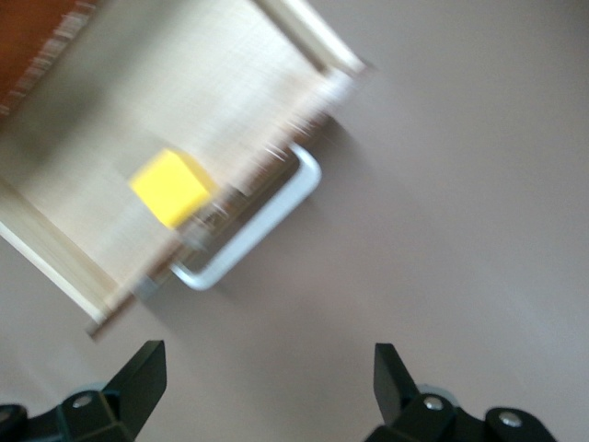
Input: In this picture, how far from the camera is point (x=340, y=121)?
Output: Roughly 44.9 cm.
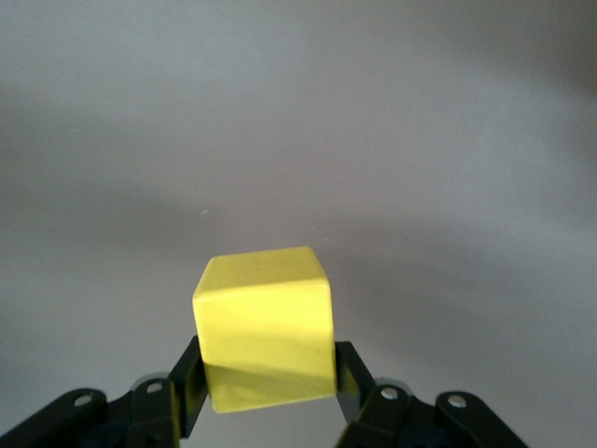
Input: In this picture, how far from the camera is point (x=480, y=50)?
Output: Roughly 27.6 cm.
